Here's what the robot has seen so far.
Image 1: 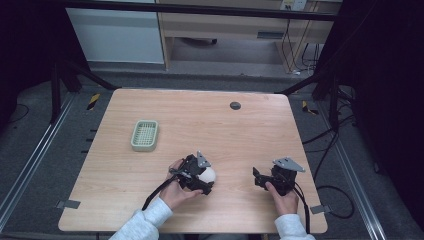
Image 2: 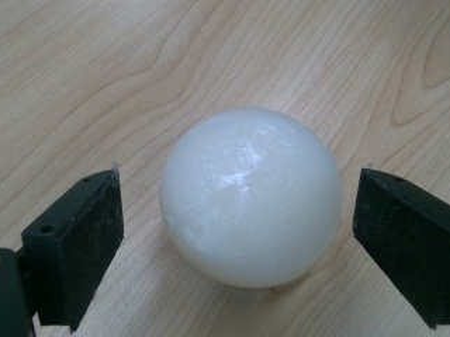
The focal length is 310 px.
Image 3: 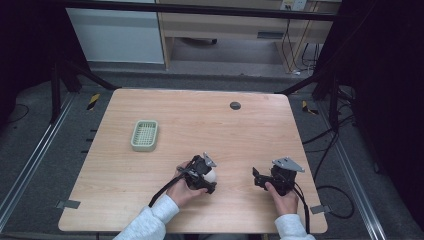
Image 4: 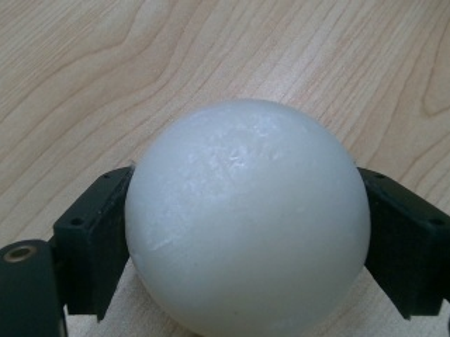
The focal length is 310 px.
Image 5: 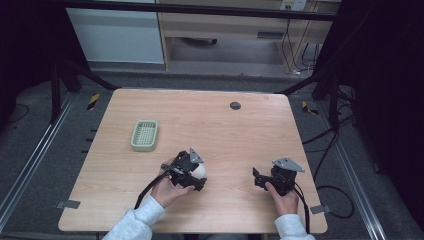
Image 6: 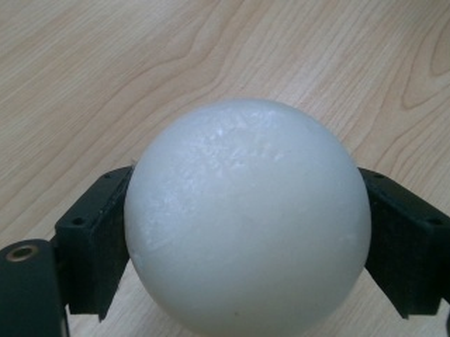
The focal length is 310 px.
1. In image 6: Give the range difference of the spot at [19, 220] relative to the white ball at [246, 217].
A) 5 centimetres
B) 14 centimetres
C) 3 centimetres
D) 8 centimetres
D) 8 centimetres
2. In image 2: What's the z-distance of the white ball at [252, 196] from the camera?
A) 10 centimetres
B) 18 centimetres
A) 10 centimetres
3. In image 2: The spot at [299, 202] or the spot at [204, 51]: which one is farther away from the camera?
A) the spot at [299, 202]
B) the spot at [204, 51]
B) the spot at [204, 51]
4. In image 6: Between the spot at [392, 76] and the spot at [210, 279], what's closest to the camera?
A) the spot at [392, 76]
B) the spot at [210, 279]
B) the spot at [210, 279]
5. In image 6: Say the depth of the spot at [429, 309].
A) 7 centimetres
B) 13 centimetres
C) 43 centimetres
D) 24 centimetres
A) 7 centimetres
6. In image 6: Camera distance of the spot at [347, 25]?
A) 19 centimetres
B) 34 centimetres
A) 19 centimetres
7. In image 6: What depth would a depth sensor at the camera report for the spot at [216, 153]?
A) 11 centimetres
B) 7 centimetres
B) 7 centimetres
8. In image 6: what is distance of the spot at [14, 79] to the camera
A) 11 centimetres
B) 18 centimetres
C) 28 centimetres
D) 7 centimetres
B) 18 centimetres
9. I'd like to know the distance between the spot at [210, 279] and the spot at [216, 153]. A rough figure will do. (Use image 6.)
3 centimetres.
